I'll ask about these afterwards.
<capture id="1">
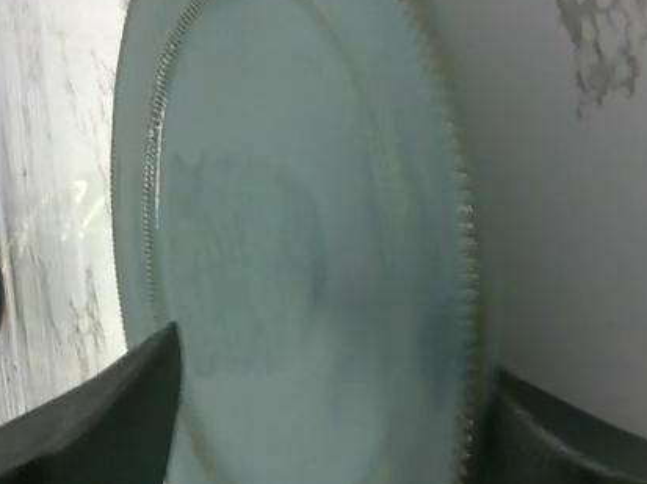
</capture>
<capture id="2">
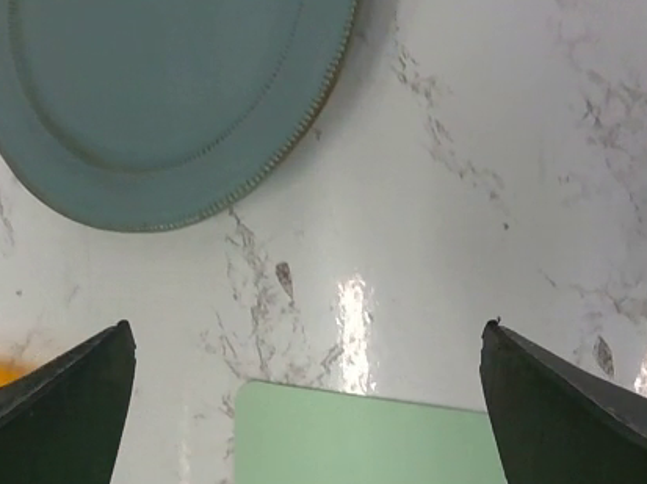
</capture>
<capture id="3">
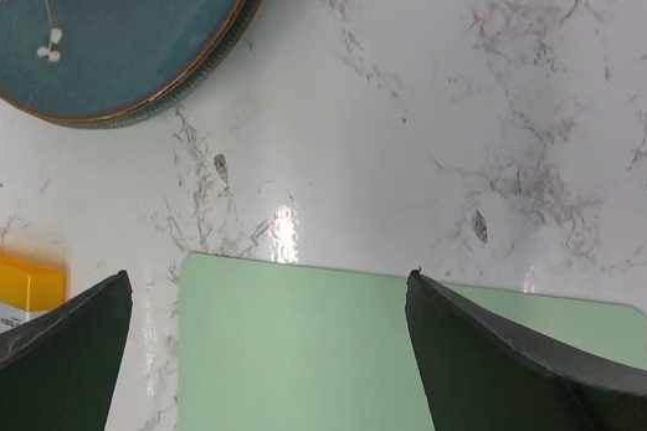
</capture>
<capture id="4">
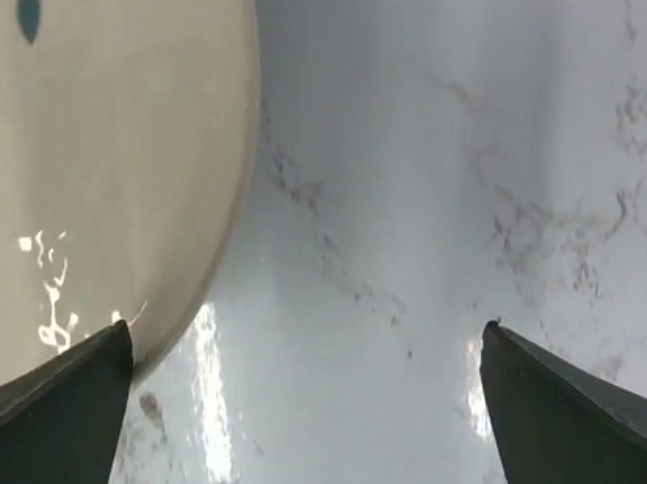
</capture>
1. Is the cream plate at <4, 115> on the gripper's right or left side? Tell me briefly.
I'd say left.
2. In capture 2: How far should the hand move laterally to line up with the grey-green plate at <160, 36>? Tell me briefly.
My estimate is 2.6in left.
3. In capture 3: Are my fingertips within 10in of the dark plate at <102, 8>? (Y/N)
Y
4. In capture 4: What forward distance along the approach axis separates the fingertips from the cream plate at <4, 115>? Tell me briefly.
2.5in along the approach axis.
